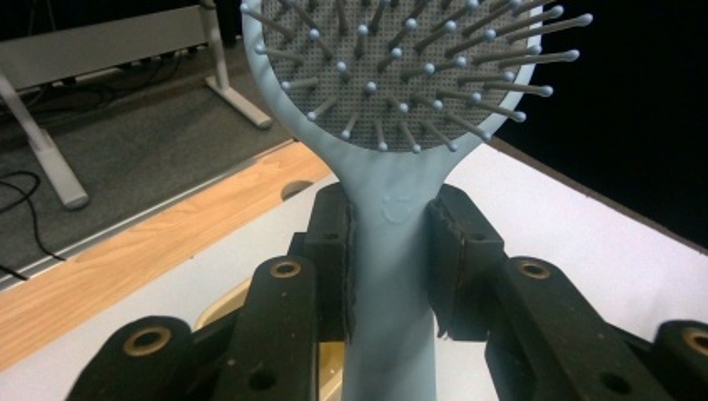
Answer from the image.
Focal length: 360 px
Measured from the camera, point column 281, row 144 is 1.55 metres away.
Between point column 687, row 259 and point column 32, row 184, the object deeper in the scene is point column 32, row 184.
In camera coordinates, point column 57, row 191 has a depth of 1.21 metres.
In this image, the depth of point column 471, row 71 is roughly 0.08 metres.
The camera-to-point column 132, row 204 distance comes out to 1.26 metres.
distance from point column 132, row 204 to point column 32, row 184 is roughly 0.38 metres
